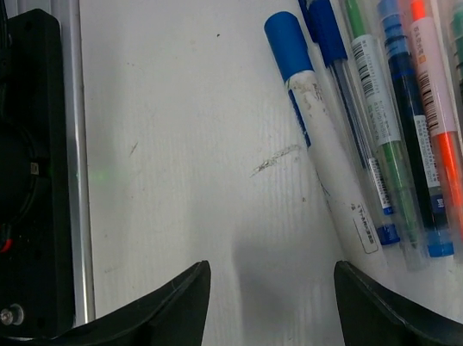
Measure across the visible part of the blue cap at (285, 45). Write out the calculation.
Physical size ≈ 1.5 cm
Opposite edges: (272, 50), (304, 38)
Size in the image = √((304 − 272)² + (50 − 38)²) = 34 px
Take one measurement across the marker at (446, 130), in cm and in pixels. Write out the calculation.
Physical size ≈ 1.0 cm
Opposite edges: (430, 134), (456, 128)
Size in the image = √((456 − 430)² + (134 − 128)²) = 27 px
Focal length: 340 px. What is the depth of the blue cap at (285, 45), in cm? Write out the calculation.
Distance from the camera = focal length × physical size ÷ size in the image = 340 × 1.5 ÷ 34 = 15.0 cm
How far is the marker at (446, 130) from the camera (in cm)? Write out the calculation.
Distance from the camera = focal length × physical size ÷ size in the image = 340 × 1.0 ÷ 27 = 12.6 cm
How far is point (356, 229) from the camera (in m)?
0.142
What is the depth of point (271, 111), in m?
0.165
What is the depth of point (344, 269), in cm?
13.0
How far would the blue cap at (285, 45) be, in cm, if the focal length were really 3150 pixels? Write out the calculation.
Distance from the camera = focal length × physical size ÷ size in the image = 3150 × 1.5 ÷ 34 = 139.0 cm
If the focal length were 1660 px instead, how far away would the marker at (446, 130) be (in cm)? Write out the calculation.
Distance from the camera = focal length × physical size ÷ size in the image = 1660 × 1.0 ÷ 27 = 61.5 cm
